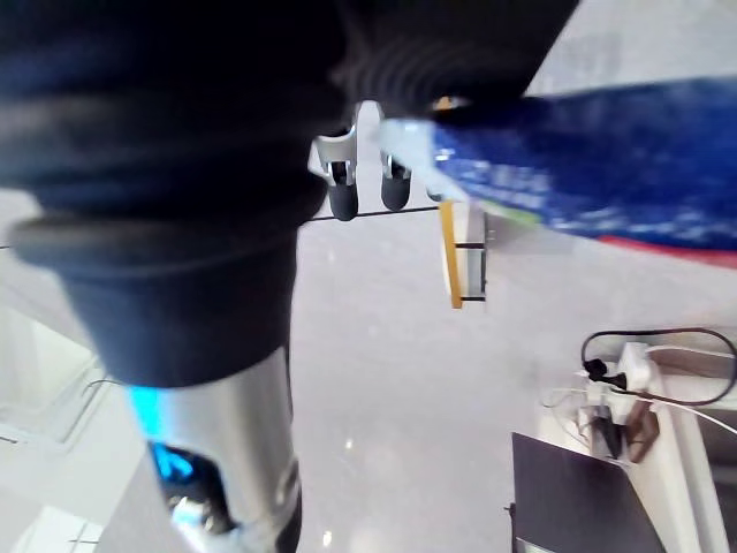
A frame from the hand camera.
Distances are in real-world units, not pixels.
| the point at (76, 136)–the point at (143, 304) distance | 33 millimetres |
| the point at (229, 303) distance from the point at (29, 247) | 38 millimetres |
| the point at (614, 213) ↔ the point at (145, 195) distance | 98 millimetres |
| the point at (650, 103) depth value | 69 millimetres |
| depth of the point at (614, 213) | 81 millimetres |
